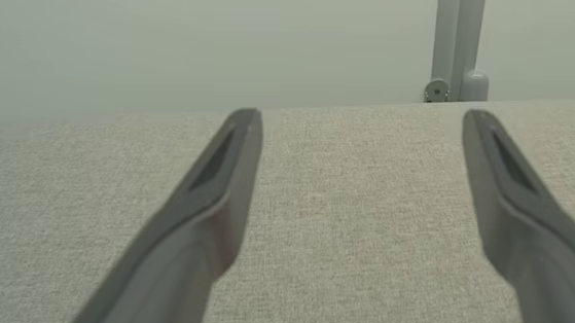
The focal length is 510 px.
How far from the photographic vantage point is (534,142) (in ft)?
1.11

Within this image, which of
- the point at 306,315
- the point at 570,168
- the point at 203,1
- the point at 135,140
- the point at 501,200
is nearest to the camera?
the point at 501,200

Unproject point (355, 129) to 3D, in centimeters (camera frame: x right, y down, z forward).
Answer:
(5.2, -2.5, 37.1)

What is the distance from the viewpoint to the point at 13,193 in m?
0.33

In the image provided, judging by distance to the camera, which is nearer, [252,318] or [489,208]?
[489,208]

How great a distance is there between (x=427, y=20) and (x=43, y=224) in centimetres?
53.1

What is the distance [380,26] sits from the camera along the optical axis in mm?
660

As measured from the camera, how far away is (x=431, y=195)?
29.3 centimetres

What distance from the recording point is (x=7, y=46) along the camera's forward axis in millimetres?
687

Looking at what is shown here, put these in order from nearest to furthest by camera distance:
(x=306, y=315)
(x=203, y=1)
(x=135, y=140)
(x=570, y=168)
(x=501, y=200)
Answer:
(x=501, y=200)
(x=306, y=315)
(x=570, y=168)
(x=135, y=140)
(x=203, y=1)

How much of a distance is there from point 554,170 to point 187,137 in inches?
9.91

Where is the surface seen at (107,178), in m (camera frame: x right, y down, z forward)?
(-0.111, 0.009, 0.335)

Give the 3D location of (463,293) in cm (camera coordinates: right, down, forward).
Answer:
(8.2, 6.1, 23.5)

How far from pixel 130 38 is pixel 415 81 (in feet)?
1.30

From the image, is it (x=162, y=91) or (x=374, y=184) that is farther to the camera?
(x=162, y=91)

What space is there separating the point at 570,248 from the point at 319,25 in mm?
621

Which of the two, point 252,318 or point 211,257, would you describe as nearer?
point 211,257

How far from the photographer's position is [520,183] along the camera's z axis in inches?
3.30

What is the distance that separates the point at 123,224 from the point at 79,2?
0.46 metres

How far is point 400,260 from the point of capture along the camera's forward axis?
255mm

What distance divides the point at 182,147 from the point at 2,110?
1.642ft

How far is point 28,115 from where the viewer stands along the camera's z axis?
74.6 cm

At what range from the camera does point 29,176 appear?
34.5cm
